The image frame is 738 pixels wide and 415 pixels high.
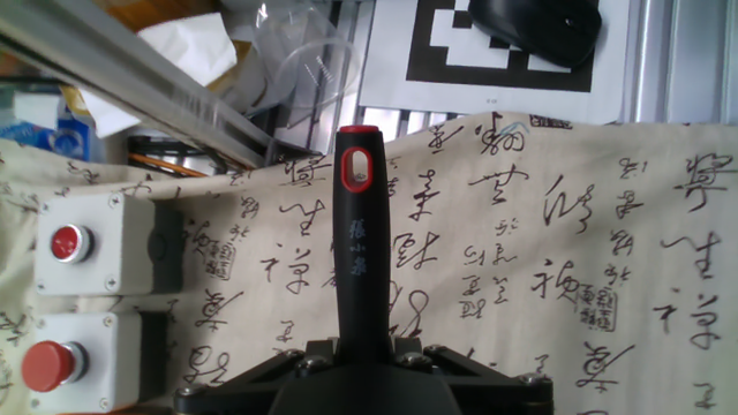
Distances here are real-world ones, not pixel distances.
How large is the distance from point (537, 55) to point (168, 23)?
11.68 inches

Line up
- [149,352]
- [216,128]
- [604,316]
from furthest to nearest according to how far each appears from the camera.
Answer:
[149,352] > [604,316] > [216,128]

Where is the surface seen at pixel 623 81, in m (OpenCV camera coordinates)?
(0.199, -0.097, 0.416)

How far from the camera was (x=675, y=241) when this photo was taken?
38.6cm

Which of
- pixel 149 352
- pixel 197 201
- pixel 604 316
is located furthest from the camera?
pixel 197 201

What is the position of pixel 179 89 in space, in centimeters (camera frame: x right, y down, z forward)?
(-11.2, -6.6, 30.3)

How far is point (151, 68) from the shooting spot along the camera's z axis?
0.913 feet

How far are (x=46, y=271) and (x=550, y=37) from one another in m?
0.423

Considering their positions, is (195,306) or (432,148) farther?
(195,306)

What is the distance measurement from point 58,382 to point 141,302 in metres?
0.102

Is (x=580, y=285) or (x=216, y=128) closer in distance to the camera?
(x=216, y=128)

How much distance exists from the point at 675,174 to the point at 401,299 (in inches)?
8.85

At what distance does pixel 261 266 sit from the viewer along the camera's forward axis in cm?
44.1

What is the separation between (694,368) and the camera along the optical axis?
0.368 meters

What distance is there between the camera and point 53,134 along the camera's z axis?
1.475 ft

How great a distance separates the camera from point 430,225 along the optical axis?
0.419 metres

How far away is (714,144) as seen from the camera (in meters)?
0.389

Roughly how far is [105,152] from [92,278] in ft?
0.422

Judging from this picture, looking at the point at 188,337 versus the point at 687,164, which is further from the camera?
the point at 188,337

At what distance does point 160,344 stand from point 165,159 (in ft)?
0.545

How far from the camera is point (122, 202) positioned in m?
0.391

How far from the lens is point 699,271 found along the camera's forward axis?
0.379 meters

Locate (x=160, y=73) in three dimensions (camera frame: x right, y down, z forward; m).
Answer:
(-0.116, -0.071, 0.286)
